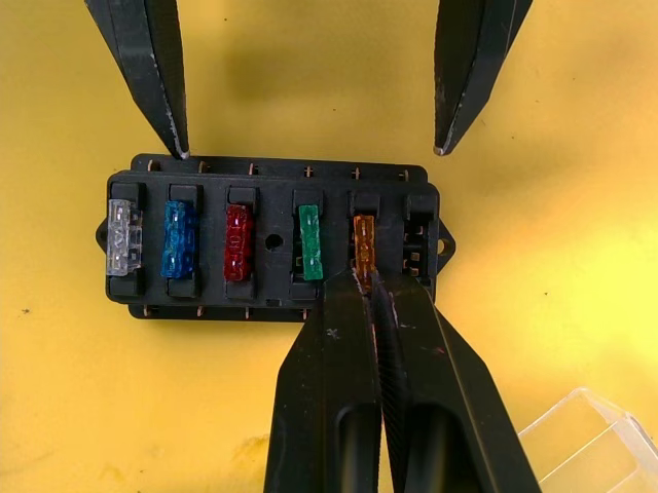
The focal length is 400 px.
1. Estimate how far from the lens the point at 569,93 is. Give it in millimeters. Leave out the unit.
146
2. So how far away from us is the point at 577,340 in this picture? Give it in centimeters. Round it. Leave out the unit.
15
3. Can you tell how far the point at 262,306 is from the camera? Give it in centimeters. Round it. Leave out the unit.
12
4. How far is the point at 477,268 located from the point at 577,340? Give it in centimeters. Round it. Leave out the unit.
5
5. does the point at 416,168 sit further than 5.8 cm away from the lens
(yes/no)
Yes
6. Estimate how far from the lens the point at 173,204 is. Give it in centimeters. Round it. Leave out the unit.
11
